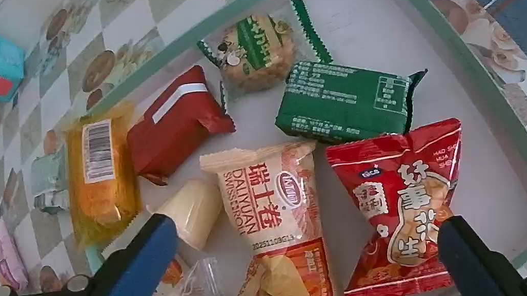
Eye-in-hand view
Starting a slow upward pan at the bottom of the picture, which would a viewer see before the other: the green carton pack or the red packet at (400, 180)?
the red packet

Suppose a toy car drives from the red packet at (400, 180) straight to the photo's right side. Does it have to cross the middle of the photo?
no

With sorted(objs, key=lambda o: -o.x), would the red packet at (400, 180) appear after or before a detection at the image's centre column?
before

